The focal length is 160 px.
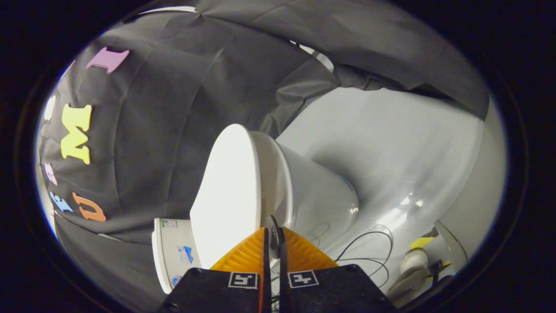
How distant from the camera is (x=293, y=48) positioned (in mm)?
591

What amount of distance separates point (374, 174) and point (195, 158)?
896 millimetres

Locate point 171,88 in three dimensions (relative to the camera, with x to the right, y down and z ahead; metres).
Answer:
(-0.507, -0.388, 0.569)

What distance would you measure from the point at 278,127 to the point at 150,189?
3.062 ft

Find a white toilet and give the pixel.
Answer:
(317,193)

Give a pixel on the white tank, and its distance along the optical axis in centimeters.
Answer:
(172, 252), 32.4 centimeters

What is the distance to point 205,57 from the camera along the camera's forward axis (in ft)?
1.75

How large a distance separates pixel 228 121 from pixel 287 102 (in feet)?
1.14

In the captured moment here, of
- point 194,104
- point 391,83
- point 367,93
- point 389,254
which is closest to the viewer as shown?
point 389,254

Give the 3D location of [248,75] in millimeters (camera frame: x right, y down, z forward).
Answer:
(-143, -467, 688)

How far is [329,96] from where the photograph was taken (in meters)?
0.71

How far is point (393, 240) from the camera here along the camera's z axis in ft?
0.96

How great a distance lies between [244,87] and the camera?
743 mm

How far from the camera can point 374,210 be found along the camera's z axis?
395 millimetres

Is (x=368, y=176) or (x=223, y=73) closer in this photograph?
(x=368, y=176)

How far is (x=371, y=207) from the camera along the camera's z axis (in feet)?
1.34

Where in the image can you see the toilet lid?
(226, 193)

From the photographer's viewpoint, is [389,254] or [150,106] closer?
[389,254]

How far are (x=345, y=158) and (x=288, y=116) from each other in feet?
1.55

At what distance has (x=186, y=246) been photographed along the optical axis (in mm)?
382

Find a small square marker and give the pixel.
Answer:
[244, 280]

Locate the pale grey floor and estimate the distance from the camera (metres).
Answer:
(396, 149), 0.409 metres

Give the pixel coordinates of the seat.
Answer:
[276,178]
